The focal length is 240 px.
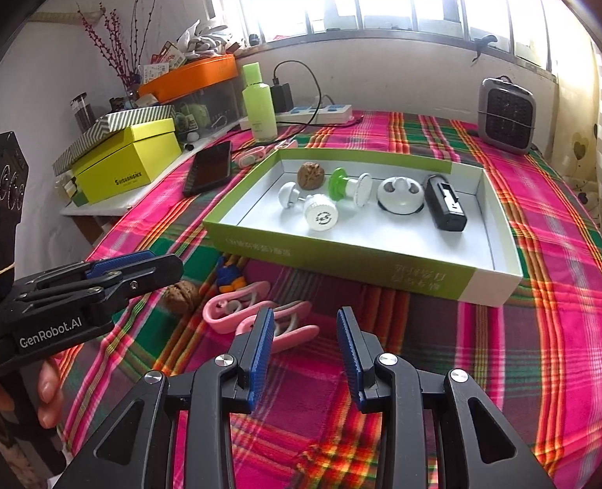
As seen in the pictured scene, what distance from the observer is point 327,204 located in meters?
0.190

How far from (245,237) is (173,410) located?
0.436 ft

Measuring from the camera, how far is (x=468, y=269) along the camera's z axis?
11.4 cm

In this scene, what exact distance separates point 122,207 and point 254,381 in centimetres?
45.2

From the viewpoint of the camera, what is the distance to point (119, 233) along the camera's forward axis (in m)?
0.288

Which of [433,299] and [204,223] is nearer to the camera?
[433,299]

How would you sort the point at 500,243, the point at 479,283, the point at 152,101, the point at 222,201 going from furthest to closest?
1. the point at 152,101
2. the point at 222,201
3. the point at 500,243
4. the point at 479,283

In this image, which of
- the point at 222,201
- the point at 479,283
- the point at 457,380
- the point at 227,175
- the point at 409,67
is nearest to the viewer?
the point at 457,380

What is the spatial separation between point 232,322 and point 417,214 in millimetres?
178

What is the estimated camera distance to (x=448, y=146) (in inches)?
12.15

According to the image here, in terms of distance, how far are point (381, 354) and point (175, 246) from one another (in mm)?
229

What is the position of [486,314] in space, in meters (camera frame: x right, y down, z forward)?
(0.127, 0.046, 0.123)

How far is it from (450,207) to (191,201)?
0.299 meters

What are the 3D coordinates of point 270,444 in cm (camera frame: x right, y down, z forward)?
(-1.7, 10.7, 9.5)

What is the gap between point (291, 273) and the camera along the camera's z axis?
180 mm

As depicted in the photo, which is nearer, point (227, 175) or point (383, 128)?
point (227, 175)

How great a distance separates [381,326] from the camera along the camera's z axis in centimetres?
13.8

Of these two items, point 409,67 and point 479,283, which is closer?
point 479,283

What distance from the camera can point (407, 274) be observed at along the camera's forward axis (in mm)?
139

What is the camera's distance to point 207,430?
0.148 ft

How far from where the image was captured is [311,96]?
22.81 inches

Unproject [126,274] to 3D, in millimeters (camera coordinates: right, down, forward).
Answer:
(-96, 16, 106)

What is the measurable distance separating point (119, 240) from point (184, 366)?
24.5 cm
